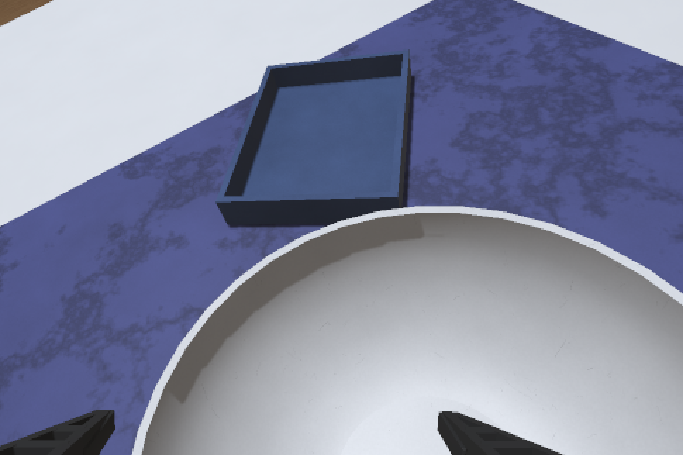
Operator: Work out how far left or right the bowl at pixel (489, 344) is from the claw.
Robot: Right 0.076 m.
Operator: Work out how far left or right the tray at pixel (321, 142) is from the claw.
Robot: Right 0.024 m.
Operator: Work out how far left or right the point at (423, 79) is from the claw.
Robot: Right 0.089 m.
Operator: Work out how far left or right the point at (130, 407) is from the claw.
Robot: Left 0.064 m.
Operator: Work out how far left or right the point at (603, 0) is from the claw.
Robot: Right 0.207 m.
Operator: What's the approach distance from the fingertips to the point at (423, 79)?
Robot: 0.193 m.
